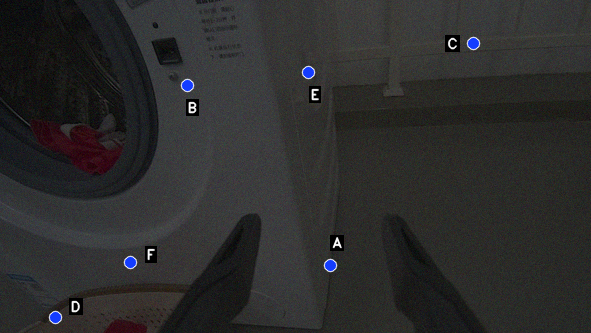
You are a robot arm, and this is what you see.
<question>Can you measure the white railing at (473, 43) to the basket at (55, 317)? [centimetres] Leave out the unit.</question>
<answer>137.7</answer>
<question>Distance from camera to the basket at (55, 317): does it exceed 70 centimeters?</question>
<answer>No.</answer>
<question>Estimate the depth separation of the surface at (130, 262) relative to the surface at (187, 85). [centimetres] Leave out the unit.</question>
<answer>15.9</answer>
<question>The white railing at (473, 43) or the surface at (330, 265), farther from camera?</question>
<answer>white railing at (473, 43)</answer>
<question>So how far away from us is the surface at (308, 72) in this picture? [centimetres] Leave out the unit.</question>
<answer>42.9</answer>
